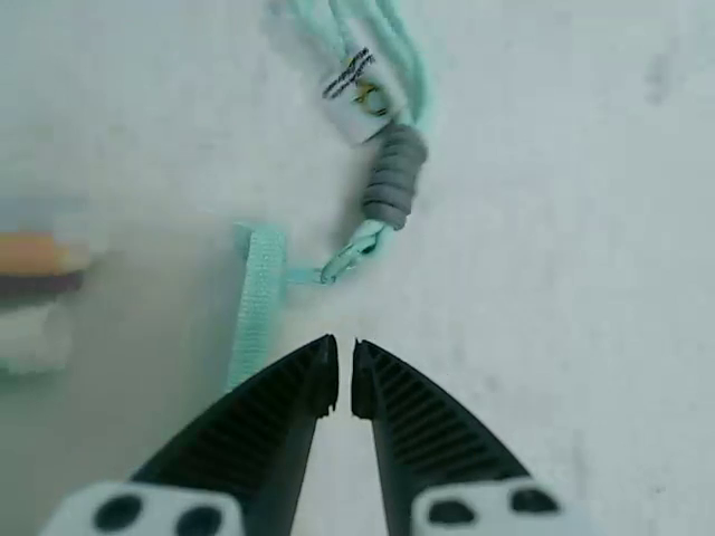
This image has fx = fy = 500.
1. I'd like to know the distance between the spot at pixel (697, 123) and the spot at pixel (584, 162). [cm] A rough figure will do.
I get 6 cm.
2. If I drew a straight line from the spot at pixel (211, 135) to the spot at pixel (412, 49), how long would it be, in cm? A rough figure will do.
About 9 cm apart.
3. Camera-to-spot at pixel (412, 49) range, in cm? A rough figure will do.
Its depth is about 22 cm.
4. Estimate the distance that separates the spot at pixel (161, 92) and the spot at pixel (89, 507). [cm] A rough figure will do.
Somewhere around 17 cm.
5. I need to know which of the spot at pixel (99, 346) and the spot at pixel (584, 162) is farther from the camera.
I think the spot at pixel (584, 162).
